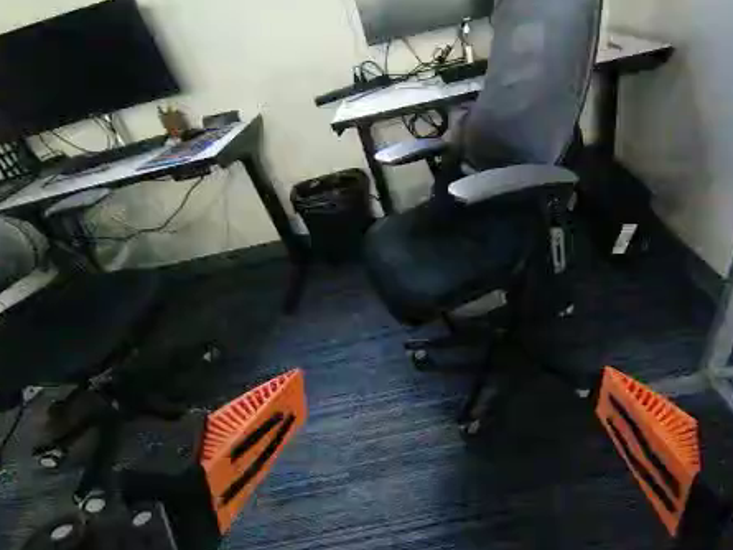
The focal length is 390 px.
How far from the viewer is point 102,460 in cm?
149.6

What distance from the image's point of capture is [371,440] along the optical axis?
1.24 meters

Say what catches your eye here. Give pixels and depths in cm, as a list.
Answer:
- office chair (537, 78): 83.7 cm

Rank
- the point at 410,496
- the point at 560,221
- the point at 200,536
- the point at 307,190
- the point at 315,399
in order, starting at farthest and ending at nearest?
the point at 307,190 > the point at 315,399 > the point at 410,496 > the point at 560,221 > the point at 200,536

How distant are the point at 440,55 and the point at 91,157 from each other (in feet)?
5.42

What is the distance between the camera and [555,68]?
0.79 metres

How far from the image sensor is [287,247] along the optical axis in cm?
220.4

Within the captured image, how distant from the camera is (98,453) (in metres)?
1.50

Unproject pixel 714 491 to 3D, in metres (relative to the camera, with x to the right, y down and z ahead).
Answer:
(0.096, 0.061, 0.090)

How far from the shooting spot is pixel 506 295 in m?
0.97

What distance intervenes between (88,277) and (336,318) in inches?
33.96

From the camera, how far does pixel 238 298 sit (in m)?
2.19

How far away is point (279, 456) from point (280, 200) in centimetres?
139.5

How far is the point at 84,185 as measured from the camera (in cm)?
168.6

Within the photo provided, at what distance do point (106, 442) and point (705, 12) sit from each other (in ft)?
8.05

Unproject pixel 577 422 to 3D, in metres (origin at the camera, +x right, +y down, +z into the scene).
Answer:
(0.606, 0.430, 1.029)

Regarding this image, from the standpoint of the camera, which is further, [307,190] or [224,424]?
[307,190]

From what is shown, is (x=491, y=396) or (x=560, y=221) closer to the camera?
(x=560, y=221)
